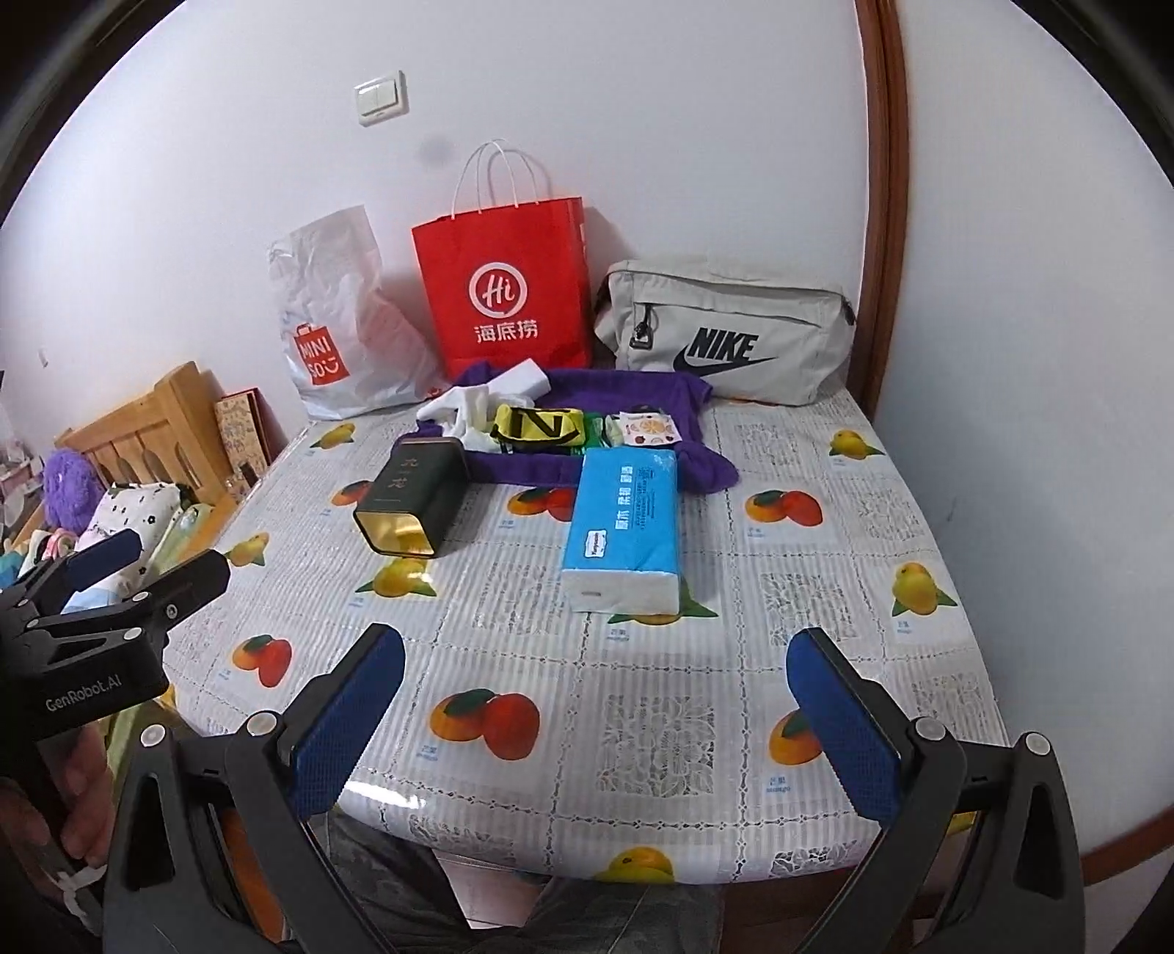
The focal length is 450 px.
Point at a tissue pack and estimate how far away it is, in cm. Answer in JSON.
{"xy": [621, 544], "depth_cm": 34.0}
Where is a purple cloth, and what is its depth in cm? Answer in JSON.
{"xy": [601, 392], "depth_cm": 61.9}
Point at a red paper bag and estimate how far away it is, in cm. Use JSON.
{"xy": [503, 273], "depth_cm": 56.1}
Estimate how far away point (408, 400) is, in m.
0.651
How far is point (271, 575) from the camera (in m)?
0.408
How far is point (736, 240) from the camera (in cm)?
61.5
